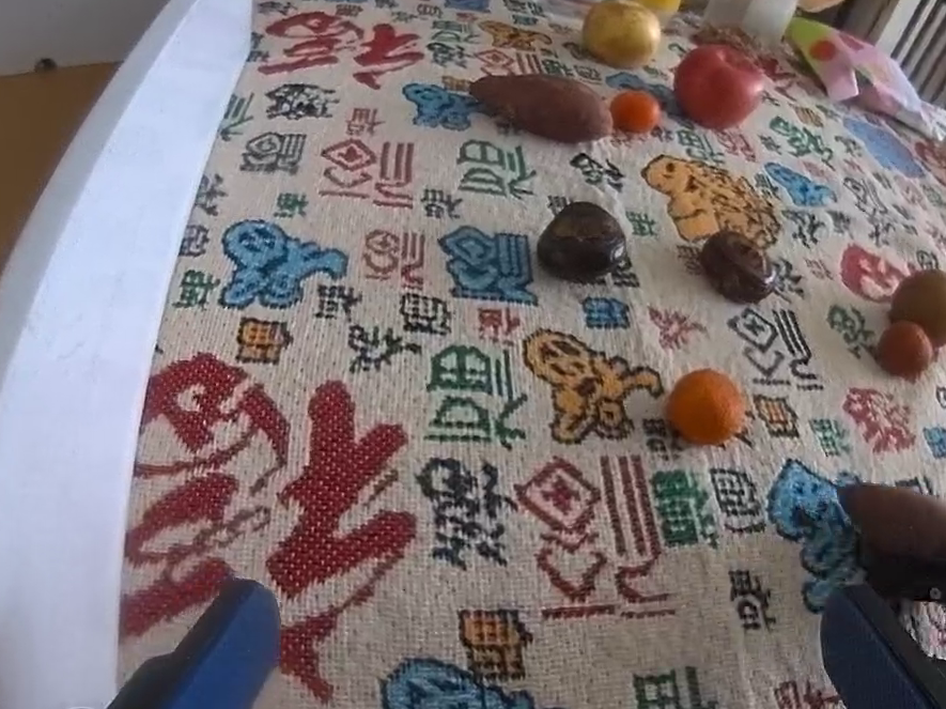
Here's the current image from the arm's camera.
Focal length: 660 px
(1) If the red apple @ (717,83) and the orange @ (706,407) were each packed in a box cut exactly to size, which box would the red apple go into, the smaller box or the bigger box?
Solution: the bigger box
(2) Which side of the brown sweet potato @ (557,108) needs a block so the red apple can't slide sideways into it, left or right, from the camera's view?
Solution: right
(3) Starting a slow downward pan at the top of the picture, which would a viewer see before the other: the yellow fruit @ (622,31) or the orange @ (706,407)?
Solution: the yellow fruit
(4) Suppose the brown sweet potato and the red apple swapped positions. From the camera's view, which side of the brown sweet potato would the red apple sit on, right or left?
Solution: left
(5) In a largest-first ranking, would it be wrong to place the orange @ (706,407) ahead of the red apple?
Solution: yes
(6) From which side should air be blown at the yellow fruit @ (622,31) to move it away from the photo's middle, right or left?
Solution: left
